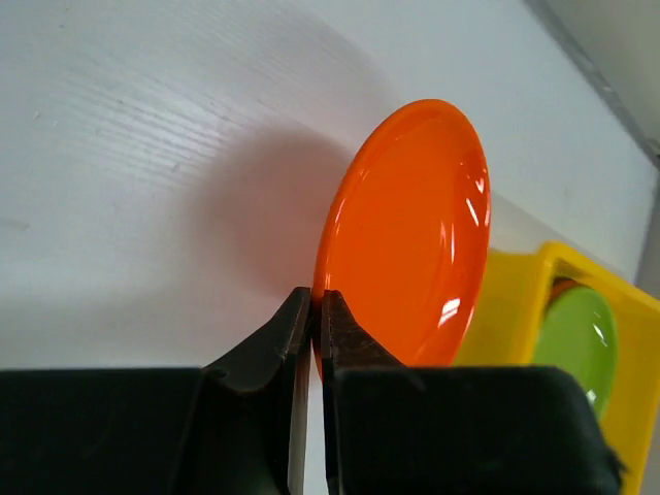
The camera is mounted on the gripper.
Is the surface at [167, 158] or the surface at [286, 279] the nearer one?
In the comparison between the surface at [167, 158] and the surface at [286, 279], the closer to the camera is the surface at [167, 158].
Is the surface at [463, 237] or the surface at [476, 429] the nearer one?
In the comparison between the surface at [463, 237] and the surface at [476, 429], the closer to the camera is the surface at [476, 429].
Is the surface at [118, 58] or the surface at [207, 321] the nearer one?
In the comparison between the surface at [118, 58] and the surface at [207, 321], the closer to the camera is the surface at [118, 58].
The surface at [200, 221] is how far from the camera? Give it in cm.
The distance between the lens and the surface at [200, 221] is 20.2 cm.
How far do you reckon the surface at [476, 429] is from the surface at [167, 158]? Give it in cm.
The surface at [476, 429] and the surface at [167, 158] are 19.1 cm apart.
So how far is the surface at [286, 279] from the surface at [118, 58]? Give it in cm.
The 3D distance between the surface at [286, 279] and the surface at [118, 58] comes to 13.5 cm.
